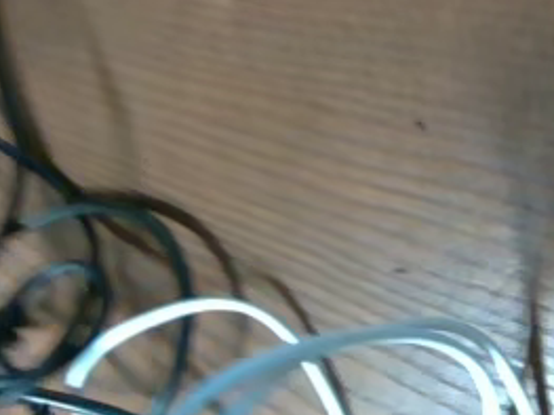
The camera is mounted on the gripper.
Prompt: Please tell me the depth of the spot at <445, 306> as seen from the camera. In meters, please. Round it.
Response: 0.16 meters

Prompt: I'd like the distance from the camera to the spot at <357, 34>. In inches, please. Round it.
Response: 7 inches

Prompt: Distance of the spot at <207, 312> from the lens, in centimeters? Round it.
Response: 22 centimeters

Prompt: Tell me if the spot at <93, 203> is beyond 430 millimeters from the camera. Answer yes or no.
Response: no

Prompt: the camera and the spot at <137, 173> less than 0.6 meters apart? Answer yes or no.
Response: yes

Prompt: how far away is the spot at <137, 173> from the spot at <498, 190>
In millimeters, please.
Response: 128 millimeters

